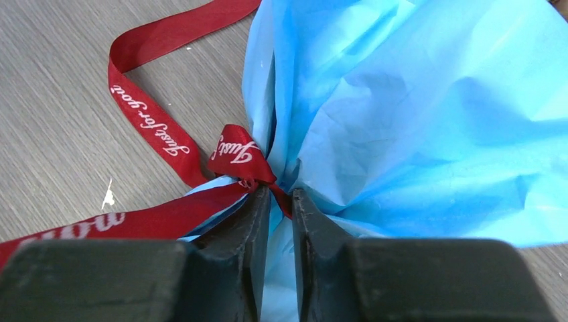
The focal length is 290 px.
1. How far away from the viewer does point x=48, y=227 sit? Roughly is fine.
Roughly 21 cm
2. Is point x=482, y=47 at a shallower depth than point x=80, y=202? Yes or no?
Yes
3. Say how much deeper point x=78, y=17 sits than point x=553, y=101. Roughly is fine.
Roughly 10 cm
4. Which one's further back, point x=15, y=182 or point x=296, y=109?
Point x=15, y=182
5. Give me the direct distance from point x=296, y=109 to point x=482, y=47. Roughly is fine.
Roughly 9 cm
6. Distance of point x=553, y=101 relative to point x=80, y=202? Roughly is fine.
Roughly 29 cm
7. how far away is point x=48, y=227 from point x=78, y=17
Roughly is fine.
Roughly 17 cm
